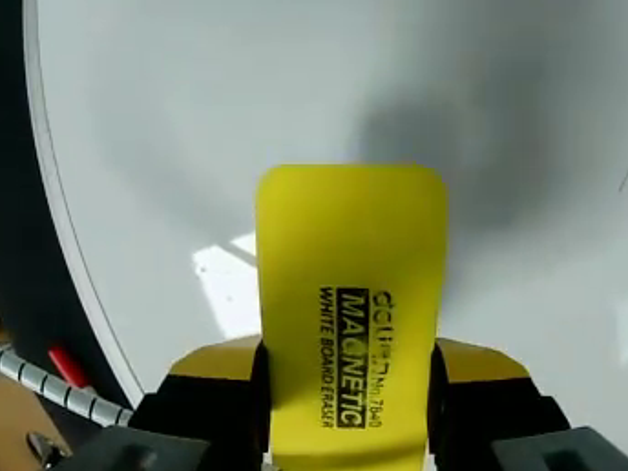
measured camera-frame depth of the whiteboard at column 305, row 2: 0.173 meters.
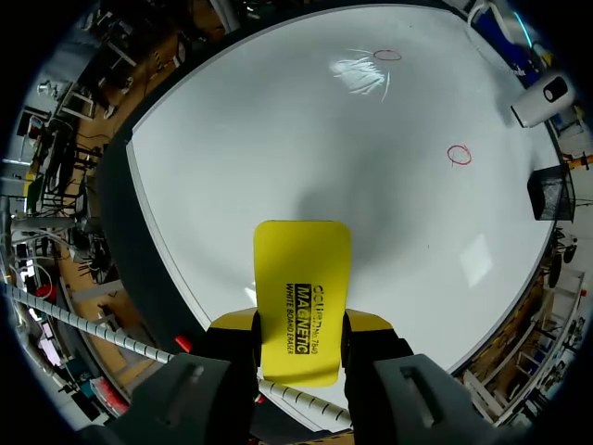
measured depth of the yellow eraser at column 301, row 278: 0.090 meters.
